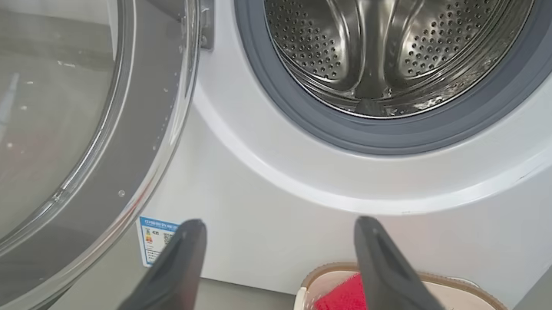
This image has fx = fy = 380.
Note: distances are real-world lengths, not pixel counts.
Measure pixel <225, 196> to pixel <257, 181>, straight line. No need to be exact.
approx. 2 inches
Is pixel <533, 255> nearer the camera than pixel <105, 279>, or is it the reverse?
pixel <533, 255>
How much distance lies between pixel <356, 307> and pixel <533, 255>, point to point? No need to be exact.
approx. 10 inches
Does the gap between the lens and pixel <356, 307> exceed 8 inches? Return a boolean.
true
